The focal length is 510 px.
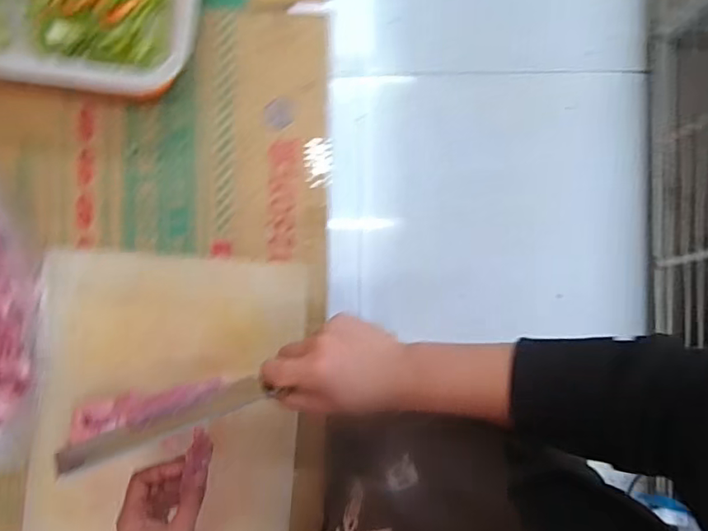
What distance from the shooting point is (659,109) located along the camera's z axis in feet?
5.18

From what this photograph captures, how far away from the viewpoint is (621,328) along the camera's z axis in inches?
60.19

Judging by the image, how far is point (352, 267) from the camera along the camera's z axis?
154.0 centimetres

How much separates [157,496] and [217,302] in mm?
238

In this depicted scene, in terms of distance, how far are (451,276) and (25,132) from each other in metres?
1.19

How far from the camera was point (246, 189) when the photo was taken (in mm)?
638

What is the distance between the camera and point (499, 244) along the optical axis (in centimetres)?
157.9

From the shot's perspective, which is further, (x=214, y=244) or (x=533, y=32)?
(x=533, y=32)

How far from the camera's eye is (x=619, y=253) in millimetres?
1563

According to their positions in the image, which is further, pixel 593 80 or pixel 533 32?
pixel 533 32

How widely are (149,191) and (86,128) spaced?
121mm

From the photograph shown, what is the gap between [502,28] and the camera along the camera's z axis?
1783 mm

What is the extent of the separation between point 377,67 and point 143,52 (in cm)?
116.1

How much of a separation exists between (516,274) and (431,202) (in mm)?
318

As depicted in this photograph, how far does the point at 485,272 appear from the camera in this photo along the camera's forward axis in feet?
5.16

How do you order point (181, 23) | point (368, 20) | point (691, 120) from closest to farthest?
point (181, 23) → point (691, 120) → point (368, 20)

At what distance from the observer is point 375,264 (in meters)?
1.56

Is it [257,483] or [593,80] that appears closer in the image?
[257,483]

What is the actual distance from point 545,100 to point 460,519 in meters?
1.45

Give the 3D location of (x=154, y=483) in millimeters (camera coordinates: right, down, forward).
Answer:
(-188, 206, 438)

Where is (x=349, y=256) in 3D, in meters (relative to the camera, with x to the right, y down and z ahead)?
(-0.026, -0.019, 1.539)

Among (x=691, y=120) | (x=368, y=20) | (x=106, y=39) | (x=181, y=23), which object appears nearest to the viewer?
(x=181, y=23)

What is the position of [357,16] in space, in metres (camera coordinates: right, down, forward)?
(-0.010, -0.745, 1.679)
